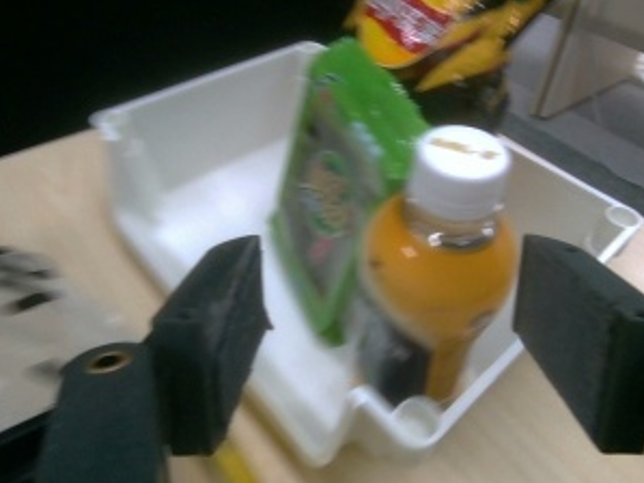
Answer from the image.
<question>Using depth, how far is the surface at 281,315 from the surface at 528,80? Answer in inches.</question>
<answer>Looks like 72.1 in.</answer>
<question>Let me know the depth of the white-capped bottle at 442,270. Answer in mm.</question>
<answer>I'd say 155 mm.</answer>
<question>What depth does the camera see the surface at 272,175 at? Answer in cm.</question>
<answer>Roughly 40.0 cm from the viewpoint.</answer>
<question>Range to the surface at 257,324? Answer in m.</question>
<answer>Roughly 0.097 m.</answer>
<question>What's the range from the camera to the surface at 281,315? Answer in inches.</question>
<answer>Around 12.0 in.</answer>
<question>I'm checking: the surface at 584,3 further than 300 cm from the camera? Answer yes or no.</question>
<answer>no</answer>
